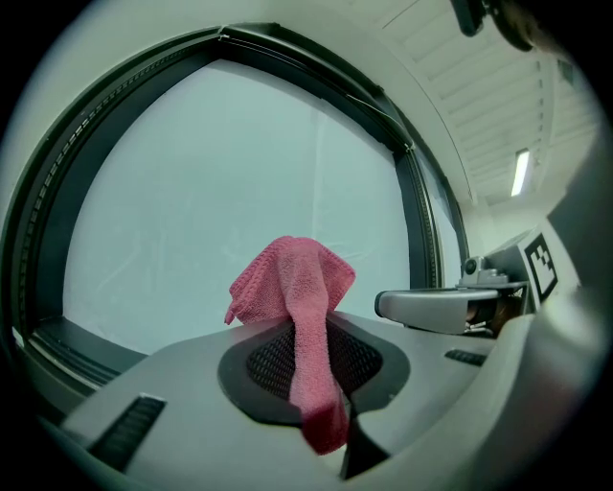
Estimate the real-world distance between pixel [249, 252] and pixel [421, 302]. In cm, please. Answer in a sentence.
They're about 20.6 centimeters apart.
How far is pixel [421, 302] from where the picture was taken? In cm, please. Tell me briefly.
About 9.2 centimeters from the camera.
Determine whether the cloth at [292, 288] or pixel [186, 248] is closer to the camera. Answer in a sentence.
That would be the cloth at [292, 288].
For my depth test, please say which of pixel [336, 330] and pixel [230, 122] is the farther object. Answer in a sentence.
Pixel [230, 122] is more distant.
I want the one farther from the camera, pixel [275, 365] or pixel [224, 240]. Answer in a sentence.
That would be pixel [224, 240].
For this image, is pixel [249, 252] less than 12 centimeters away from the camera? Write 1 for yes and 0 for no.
0
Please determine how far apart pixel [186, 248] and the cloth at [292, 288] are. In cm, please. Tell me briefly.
Somewhere around 15.9 centimeters.
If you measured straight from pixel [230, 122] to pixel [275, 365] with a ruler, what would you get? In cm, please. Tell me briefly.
Close to 37.1 centimeters.
